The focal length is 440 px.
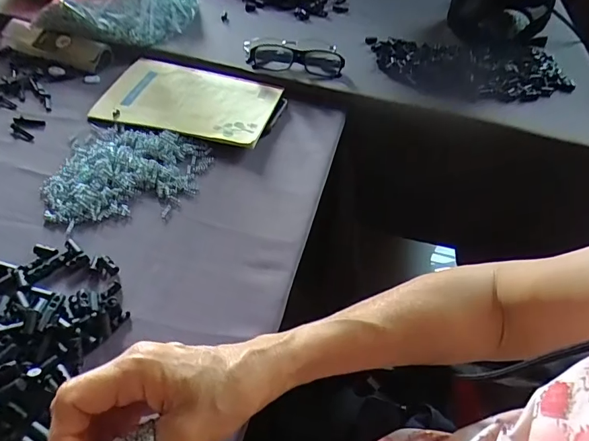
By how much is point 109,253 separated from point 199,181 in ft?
0.403

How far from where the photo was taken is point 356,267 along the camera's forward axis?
2.544ft

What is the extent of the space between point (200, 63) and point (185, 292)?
37.5 centimetres

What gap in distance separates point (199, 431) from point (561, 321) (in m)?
0.242

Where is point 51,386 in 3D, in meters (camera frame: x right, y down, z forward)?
(-0.165, 0.113, 0.297)

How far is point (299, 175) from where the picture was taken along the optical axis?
0.493 metres

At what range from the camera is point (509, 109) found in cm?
61.2

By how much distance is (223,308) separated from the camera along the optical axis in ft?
1.179

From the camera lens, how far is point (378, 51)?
26.60 inches

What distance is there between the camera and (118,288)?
357 mm

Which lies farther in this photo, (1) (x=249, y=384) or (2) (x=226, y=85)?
(2) (x=226, y=85)

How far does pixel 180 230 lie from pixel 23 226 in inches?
5.58

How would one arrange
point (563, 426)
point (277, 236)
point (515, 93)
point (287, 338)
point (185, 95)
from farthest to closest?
point (515, 93) > point (185, 95) > point (277, 236) > point (287, 338) > point (563, 426)

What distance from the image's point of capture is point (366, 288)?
803mm

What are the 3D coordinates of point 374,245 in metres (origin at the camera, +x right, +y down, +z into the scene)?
(0.136, 0.042, 0.746)

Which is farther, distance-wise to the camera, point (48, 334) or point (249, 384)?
point (48, 334)

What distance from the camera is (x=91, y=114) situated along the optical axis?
0.524 metres

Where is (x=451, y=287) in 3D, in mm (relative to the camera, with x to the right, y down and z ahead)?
(122, 52, 340)

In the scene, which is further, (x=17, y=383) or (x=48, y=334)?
(x=48, y=334)

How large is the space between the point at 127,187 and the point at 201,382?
266mm

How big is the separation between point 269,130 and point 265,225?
0.158m

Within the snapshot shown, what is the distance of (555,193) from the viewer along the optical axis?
2.015ft

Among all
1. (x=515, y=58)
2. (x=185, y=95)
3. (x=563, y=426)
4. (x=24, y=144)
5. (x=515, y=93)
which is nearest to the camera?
(x=563, y=426)
